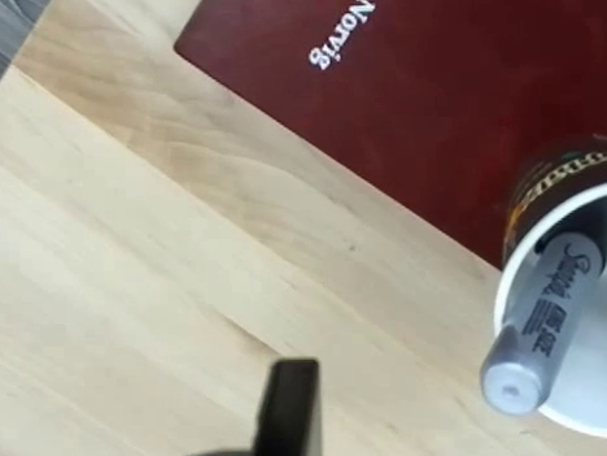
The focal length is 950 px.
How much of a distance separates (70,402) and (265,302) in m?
0.114

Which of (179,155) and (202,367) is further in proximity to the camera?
(202,367)

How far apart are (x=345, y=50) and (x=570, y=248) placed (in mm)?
120

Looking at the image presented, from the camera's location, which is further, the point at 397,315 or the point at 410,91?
the point at 397,315

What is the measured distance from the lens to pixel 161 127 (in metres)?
0.430

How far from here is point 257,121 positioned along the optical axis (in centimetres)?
42.5

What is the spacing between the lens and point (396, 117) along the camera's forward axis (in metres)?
0.380

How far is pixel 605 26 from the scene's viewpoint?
0.360 m

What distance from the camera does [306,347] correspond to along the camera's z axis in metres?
0.462

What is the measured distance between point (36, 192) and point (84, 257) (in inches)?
1.42

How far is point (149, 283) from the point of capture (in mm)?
458

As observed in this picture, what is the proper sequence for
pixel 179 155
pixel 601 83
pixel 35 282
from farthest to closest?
pixel 35 282 > pixel 179 155 > pixel 601 83

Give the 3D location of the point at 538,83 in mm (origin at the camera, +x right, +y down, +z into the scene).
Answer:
(92, -56, 370)

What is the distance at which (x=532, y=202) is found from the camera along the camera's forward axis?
0.313 meters

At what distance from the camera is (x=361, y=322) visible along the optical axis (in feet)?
1.492

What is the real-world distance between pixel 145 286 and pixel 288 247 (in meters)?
0.071

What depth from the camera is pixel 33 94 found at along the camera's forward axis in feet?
1.413

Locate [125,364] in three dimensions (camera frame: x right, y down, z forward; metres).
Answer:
(-0.086, 0.067, 0.474)

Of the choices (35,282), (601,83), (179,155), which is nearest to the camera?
(601,83)

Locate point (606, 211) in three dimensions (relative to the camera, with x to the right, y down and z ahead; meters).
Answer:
(0.115, -0.007, 0.352)

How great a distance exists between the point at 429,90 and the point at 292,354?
0.155 metres

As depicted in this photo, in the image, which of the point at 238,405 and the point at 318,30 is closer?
the point at 318,30

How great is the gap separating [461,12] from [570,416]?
0.159 metres
